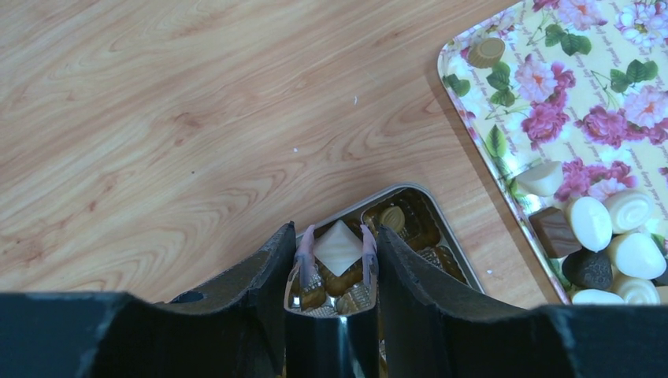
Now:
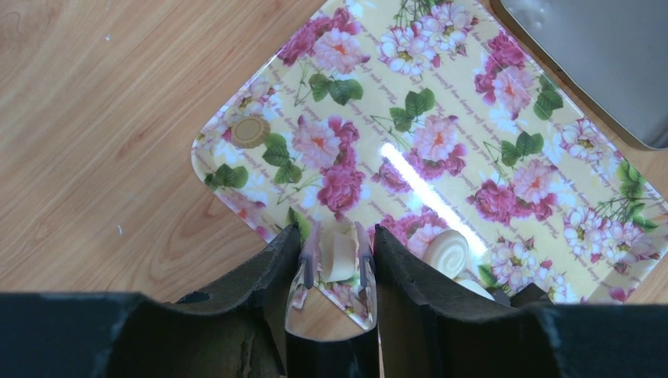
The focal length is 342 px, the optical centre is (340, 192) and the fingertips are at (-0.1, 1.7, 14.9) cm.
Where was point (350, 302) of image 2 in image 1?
[524, 218]
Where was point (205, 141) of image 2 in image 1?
[451, 49]
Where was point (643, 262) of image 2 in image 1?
out of view
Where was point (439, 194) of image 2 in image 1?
[633, 156]
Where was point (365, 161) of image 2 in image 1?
[574, 107]
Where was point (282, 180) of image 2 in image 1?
[496, 101]
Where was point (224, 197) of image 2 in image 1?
[452, 95]
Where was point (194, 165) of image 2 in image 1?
[439, 63]
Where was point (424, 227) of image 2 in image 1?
[609, 180]
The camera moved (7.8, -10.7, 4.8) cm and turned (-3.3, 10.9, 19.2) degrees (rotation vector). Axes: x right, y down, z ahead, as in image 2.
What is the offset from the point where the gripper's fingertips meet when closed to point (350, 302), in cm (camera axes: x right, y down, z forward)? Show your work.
In image 1: (524, 218)
Lens distortion: small
Corrected for the turn = (524, 218) rotated by (3.3, -10.9, -19.2) degrees = (444, 150)
Parallax in y = 150 - 302 = -152 px
Pixels from centre = 150 - 192 = -42 px
Depth = (focal length * move down - pixels from centre * move ahead) / parallax = (342 * (-10.7) - (-42) * 4.8) / (-152) = (-3659.4 - (-201.6)) / (-152) = -3457.8 / (-152) = 22.7 cm
Right of the camera = (x - centre x) * depth / focal length = (350 - 340) * 22.7 / 342 = 0.7 cm
Down from the camera = (y - centre y) * depth / focal length = (302 - 192) * 22.7 / 342 = 7.3 cm
From the fingertips = (right, down, depth) - fingertips = (0.7, 7.3, 22.7) - (-0.1, 1.7, 14.9) = (0.8, 5.6, 7.8) cm
Between the fingers? no
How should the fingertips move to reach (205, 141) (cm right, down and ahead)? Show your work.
In image 1: (451, 49)
Lens distortion: small
Corrected for the turn = (451, 49) rotated by (3.3, -10.9, -19.2) degrees = (330, 12)
Parallax in y = 12 - 141 = -129 px
Pixels from centre = 12 - 192 = -180 px
Depth = (focal length * move down - pixels from centre * move ahead) / parallax = (342 * (-10.7) - (-180) * 4.8) / (-129) = (-3659.4 - (-864)) / (-129) = -2795.4 / (-129) = 21.7 cm
Right of the camera = (x - centre x) * depth / focal length = (205 - 340) * 21.7 / 342 = -8.6 cm
Down from the camera = (y - centre y) * depth / focal length = (141 - 192) * 21.7 / 342 = -3.2 cm
From the fingertips = (right, down, depth) - fingertips = (-8.6, -3.2, 21.7) - (-0.1, 1.7, 14.9) = (-8.5, -4.9, 6.8) cm
Between the fingers? no
